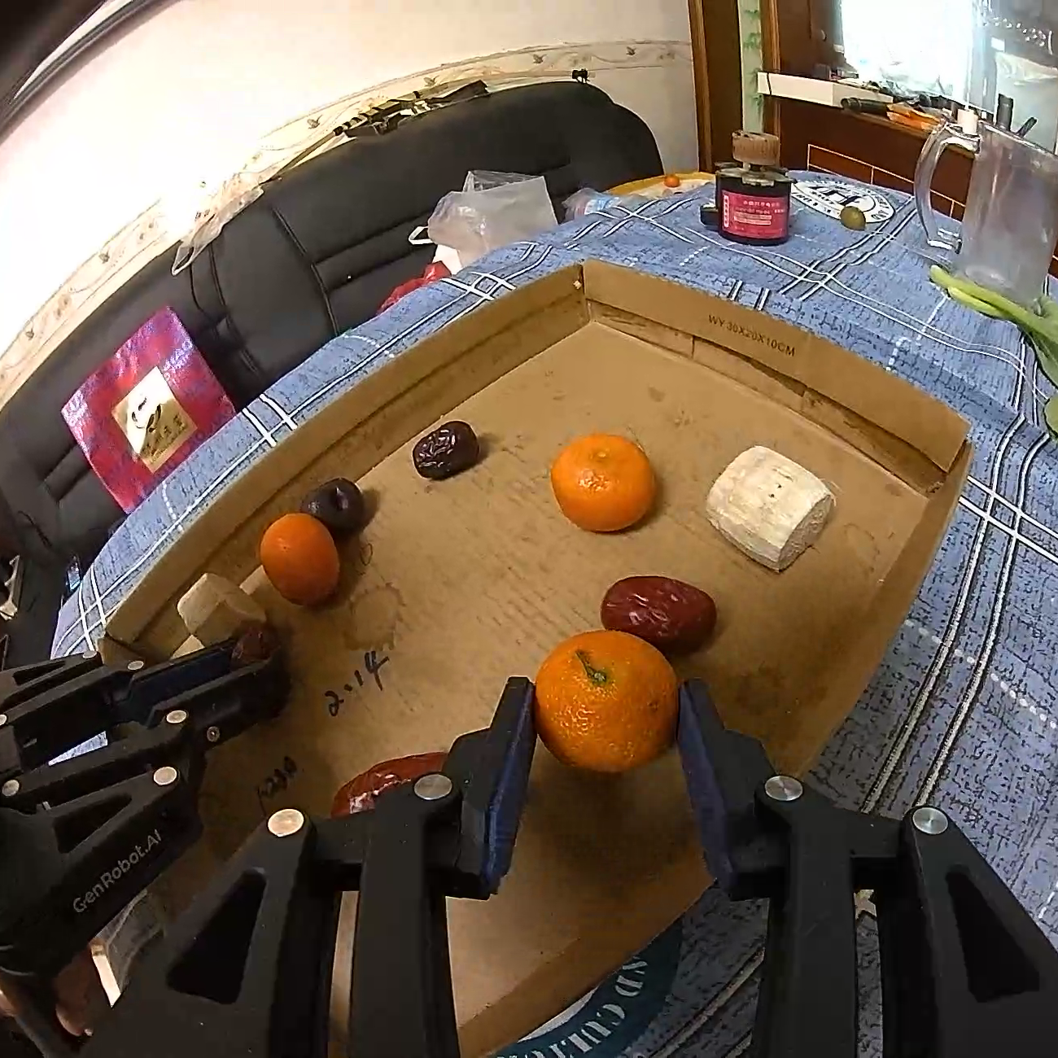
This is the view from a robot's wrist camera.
[INFO] width of the orange at <607, 692>: 3.1 cm
